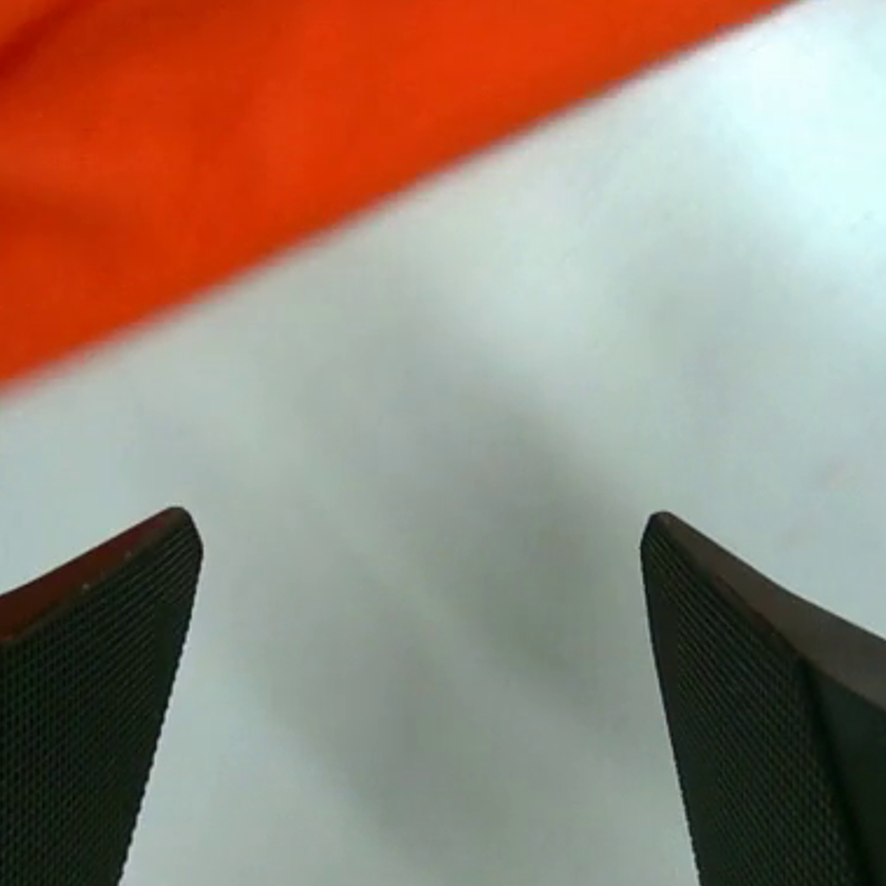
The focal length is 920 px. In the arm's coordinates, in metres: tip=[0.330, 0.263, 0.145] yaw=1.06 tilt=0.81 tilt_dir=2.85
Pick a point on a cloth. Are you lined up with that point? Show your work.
Cloth: pixel (29, 94)
Where the gripper would land, going straight down: (531, 441)
Offset right in the picture: about -0.159 m
Offset up in the picture: about 0.107 m
Picture right, in the arm's axes = (cos(yaw), sin(yaw)) = (cos(1.06), sin(1.06)) = (0.489, 0.872)
Picture up, in the arm's axes = (-sin(yaw), cos(yaw)) = (-0.872, 0.489)
Move = offset right * picture right + offset up * picture up = -0.159 * (0.489, 0.872) + 0.107 * (-0.872, 0.489) = (-0.171, -0.086) m
Target = tip + move = (0.330, 0.263) + (-0.171, -0.086) = (0.159, 0.177) m
Length of the move = sqrt((-0.171)^2 + (-0.086)^2) = 0.191 m
Lined up (within 0.02 m)? 0.191 >= 0.02, so no
